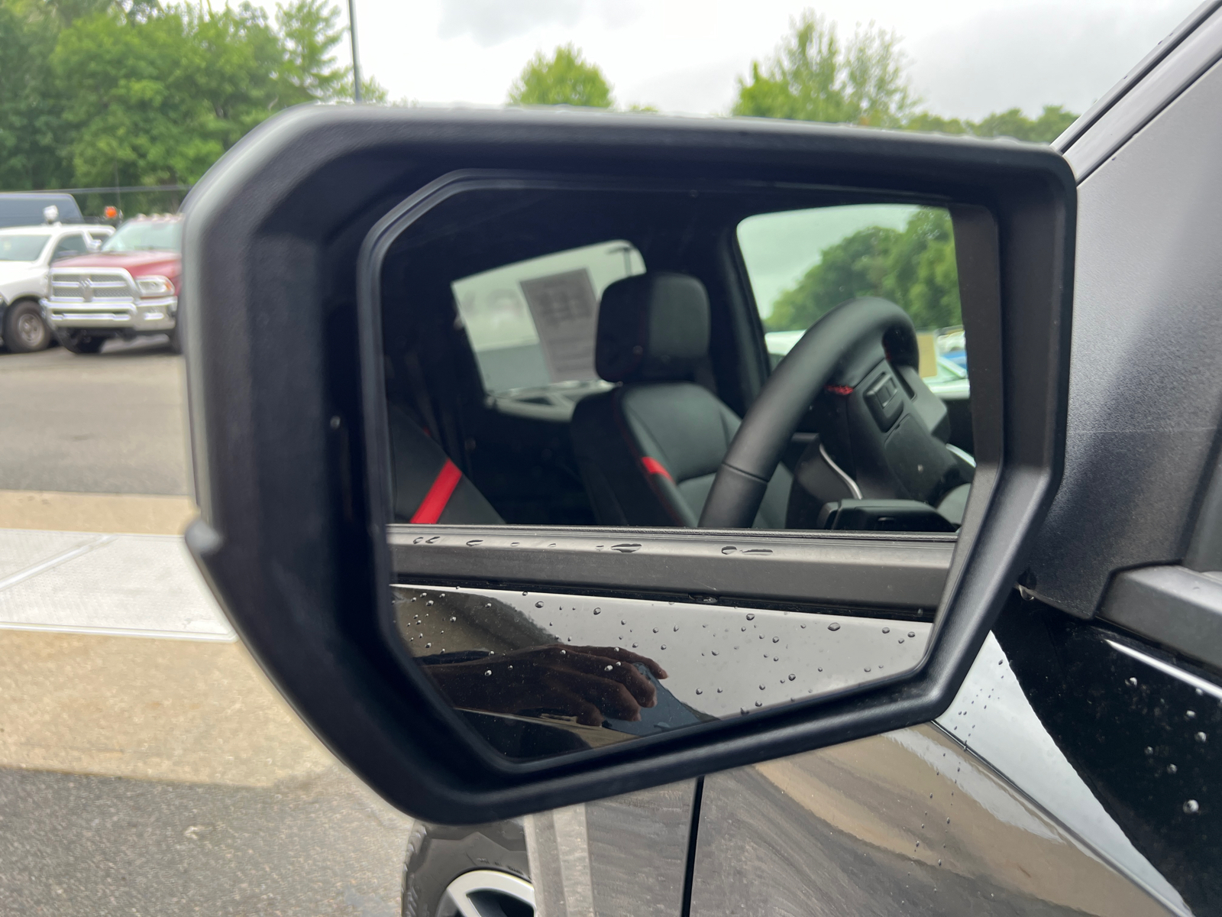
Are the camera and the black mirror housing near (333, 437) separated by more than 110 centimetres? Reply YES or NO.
NO
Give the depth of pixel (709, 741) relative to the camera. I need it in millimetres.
502 millimetres
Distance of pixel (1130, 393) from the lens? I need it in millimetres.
511 millimetres
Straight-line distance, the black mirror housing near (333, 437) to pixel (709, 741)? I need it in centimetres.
15.9 centimetres
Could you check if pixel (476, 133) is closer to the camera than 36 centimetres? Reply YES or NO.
NO
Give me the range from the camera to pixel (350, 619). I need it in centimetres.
45.9 centimetres
